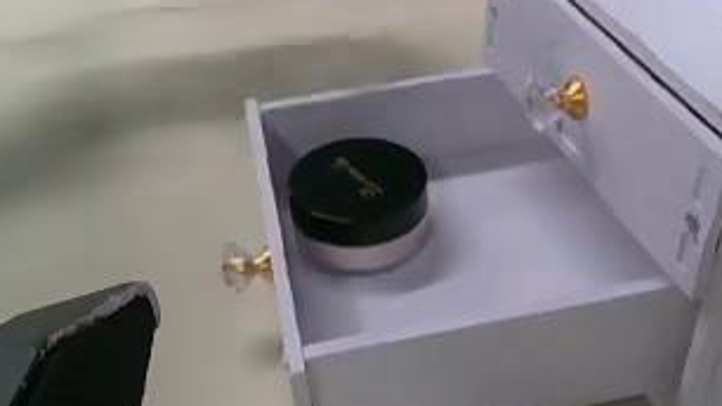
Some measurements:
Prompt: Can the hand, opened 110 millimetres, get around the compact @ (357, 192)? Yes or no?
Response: yes

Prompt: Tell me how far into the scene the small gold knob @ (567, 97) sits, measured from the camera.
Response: That's 300 millimetres.

